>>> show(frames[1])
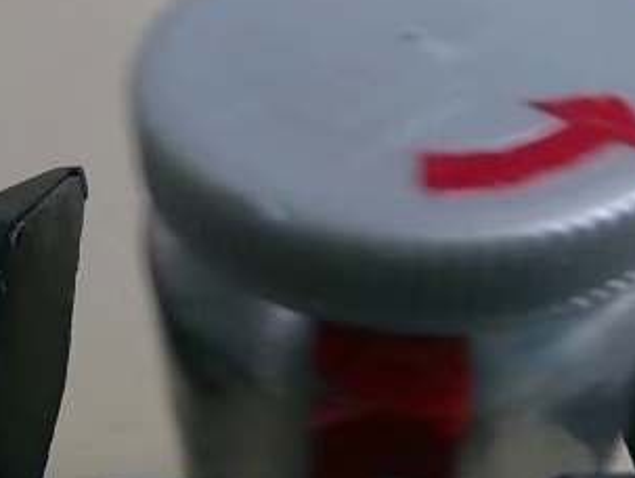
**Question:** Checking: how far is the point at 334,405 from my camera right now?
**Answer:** 7.5 cm

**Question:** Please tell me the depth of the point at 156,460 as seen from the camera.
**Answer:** 17.9 cm

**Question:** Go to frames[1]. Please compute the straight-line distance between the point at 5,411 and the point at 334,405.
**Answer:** 3.8 cm

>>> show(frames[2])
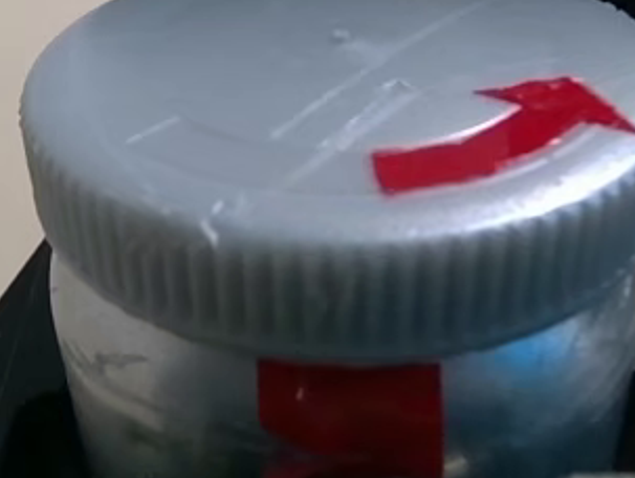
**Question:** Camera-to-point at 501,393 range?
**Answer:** 7.0 cm

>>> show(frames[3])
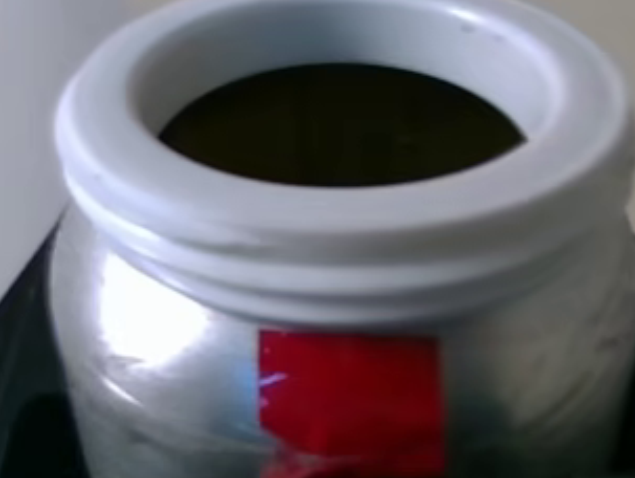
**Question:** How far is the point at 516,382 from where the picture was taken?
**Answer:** 7.3 cm

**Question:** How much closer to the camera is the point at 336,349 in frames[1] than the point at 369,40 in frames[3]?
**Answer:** 2.9 cm

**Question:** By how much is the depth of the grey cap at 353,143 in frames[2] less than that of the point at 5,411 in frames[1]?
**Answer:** 2.2 cm

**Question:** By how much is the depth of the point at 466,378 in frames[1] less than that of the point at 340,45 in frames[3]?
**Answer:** 2.8 cm

